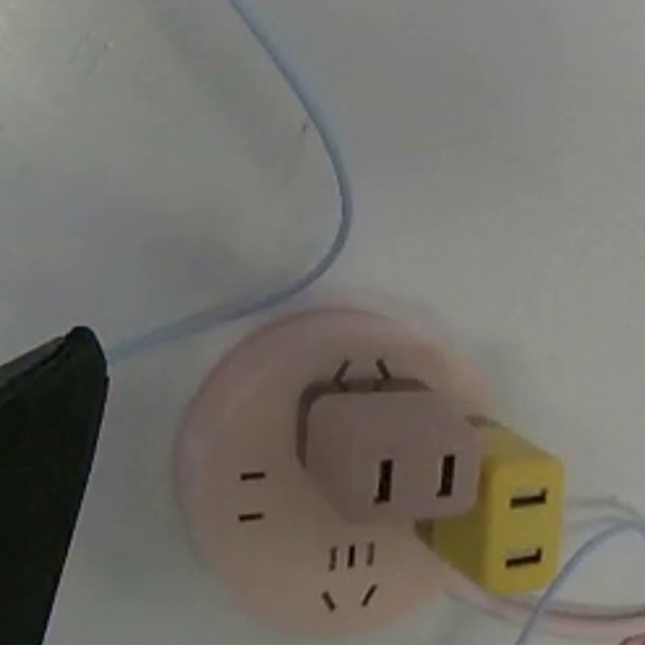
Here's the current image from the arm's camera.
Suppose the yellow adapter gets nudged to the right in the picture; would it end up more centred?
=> no
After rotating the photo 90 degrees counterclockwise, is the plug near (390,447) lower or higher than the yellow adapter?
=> lower
